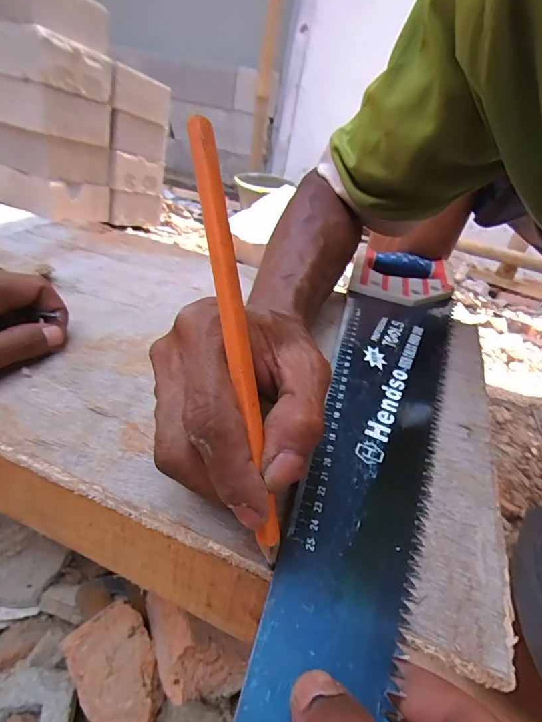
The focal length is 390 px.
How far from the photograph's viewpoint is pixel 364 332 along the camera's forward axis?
0.328 metres

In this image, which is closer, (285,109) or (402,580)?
(402,580)

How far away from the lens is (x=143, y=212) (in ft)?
4.152

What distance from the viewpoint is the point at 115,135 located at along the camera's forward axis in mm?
1085

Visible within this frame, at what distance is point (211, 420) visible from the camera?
0.134m

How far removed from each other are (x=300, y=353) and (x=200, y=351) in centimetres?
4.8

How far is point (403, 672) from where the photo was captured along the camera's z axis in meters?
0.130

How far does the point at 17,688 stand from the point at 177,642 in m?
0.122

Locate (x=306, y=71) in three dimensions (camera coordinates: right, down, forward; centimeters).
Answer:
(17.0, -140.6, 199.2)

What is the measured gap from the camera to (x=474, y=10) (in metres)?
0.210

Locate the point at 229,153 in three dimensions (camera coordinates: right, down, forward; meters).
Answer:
(-0.235, -1.160, 2.257)

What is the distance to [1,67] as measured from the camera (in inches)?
36.80

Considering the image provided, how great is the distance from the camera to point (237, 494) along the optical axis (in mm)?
137

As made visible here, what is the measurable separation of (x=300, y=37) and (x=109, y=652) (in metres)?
2.362

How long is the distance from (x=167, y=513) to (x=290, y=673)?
78 millimetres

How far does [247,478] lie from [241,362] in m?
0.042

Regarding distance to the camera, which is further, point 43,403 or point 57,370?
point 57,370

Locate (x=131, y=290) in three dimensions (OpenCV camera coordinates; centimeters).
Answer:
(-12.6, -6.2, 35.2)

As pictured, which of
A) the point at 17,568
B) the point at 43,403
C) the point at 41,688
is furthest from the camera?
the point at 17,568

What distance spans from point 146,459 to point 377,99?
287 mm

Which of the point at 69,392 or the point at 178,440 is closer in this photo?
the point at 178,440

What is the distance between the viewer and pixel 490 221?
44.1 cm

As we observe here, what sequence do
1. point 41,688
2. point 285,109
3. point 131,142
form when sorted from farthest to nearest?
point 285,109 > point 131,142 > point 41,688
